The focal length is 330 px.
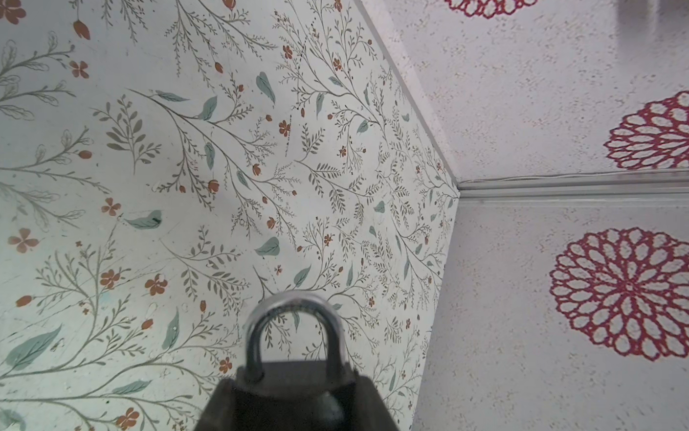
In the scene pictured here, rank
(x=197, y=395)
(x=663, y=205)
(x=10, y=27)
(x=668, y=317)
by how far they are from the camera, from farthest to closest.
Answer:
(x=663, y=205)
(x=668, y=317)
(x=197, y=395)
(x=10, y=27)

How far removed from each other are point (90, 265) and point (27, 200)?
5.6 centimetres

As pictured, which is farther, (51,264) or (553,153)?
(553,153)

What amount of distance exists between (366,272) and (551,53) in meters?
0.405

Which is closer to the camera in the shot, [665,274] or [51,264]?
[51,264]

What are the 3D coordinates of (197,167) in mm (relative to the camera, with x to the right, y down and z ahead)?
(-134, -40, 277)

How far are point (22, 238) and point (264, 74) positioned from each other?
0.817 feet

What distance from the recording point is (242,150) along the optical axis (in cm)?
31.5

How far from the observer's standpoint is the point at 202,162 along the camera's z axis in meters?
0.281

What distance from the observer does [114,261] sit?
8.85 inches

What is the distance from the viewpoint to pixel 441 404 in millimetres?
662

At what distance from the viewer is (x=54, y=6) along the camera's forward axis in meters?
0.192

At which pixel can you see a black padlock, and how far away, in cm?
(287,424), 7.8 cm

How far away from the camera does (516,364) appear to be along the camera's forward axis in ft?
2.093

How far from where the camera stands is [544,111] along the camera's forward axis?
2.008ft

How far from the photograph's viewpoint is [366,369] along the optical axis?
49.7 centimetres

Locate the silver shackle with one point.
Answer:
[292, 323]

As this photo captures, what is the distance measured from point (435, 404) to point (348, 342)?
0.316m

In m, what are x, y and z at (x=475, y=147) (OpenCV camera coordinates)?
(0.265, -0.134, 0.731)
